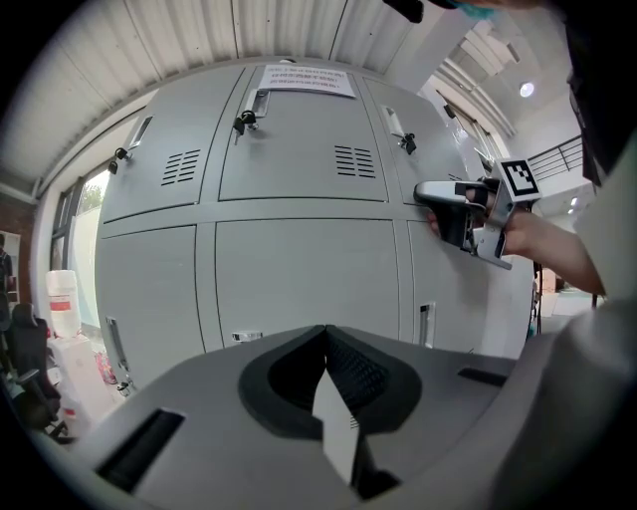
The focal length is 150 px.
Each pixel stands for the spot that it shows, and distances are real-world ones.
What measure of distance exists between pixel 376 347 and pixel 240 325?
0.174m

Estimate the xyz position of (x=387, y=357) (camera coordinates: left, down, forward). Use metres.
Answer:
(-0.030, 0.046, 0.057)

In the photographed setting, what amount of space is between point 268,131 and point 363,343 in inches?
11.95

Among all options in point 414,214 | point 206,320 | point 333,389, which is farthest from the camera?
point 414,214

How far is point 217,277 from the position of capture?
170mm

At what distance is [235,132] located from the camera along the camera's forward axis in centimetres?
19.0

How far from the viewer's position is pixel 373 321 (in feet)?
0.673

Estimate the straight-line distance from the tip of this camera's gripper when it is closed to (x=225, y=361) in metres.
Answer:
0.078

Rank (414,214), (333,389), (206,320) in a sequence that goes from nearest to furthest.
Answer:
(206,320), (333,389), (414,214)

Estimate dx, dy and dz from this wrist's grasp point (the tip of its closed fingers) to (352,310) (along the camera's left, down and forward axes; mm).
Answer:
(-36, 26, 91)

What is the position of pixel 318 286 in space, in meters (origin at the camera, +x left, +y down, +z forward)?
(0.003, 0.043, 0.195)

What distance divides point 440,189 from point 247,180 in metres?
0.278

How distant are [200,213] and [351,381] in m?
0.247

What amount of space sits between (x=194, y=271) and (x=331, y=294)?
18.8cm

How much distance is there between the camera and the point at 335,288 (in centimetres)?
19.9

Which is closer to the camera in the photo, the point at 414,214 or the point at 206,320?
the point at 206,320

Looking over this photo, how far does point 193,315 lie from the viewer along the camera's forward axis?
15.8cm

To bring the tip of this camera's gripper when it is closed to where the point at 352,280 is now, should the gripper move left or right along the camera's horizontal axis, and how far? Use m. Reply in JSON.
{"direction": "right", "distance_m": 0.035}

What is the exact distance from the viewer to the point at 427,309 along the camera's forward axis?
0.227 m

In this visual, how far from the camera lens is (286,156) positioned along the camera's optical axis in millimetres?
204

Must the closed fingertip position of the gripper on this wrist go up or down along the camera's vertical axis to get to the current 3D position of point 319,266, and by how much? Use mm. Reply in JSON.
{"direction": "up", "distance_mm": 36}

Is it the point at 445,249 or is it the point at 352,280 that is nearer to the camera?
the point at 352,280

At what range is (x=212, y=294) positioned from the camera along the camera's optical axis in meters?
0.167

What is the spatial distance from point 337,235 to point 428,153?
1.046 feet

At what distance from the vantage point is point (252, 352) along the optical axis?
0.061 metres

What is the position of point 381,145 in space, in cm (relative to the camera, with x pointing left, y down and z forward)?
(-11.6, -20.8, 24.2)
